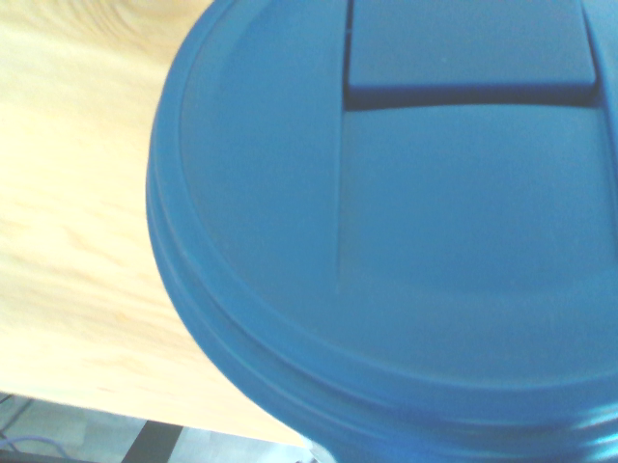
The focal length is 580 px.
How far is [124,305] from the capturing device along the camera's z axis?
16.98 inches

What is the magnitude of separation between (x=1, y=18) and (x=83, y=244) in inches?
6.73

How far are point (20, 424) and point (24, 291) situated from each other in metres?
1.04

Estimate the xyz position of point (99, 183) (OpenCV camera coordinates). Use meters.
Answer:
(-0.153, -0.031, 0.428)

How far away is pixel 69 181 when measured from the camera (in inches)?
16.80

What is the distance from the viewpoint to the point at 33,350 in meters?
0.43

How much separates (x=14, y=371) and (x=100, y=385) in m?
0.06

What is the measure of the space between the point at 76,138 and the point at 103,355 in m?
0.16

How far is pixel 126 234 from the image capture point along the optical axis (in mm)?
430

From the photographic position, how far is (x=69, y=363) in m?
0.43

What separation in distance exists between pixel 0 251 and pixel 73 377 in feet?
0.35

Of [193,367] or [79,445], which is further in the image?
[79,445]

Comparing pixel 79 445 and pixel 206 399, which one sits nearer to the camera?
pixel 206 399

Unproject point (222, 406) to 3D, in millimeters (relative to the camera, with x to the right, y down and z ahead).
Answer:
(-65, 135, 439)

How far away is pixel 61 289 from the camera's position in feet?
1.40

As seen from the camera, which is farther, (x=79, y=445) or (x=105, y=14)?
(x=79, y=445)

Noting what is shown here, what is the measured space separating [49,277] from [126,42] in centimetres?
17.9

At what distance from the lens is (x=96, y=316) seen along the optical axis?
43.0cm

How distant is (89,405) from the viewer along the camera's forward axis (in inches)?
16.99

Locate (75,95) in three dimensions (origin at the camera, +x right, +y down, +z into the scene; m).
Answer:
(-0.169, -0.094, 0.426)

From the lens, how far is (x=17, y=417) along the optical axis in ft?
4.24
